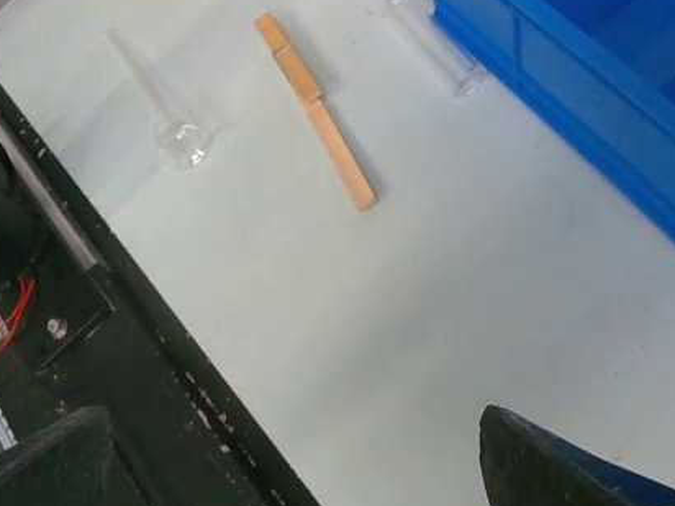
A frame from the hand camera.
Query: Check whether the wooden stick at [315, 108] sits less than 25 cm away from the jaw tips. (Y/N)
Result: N
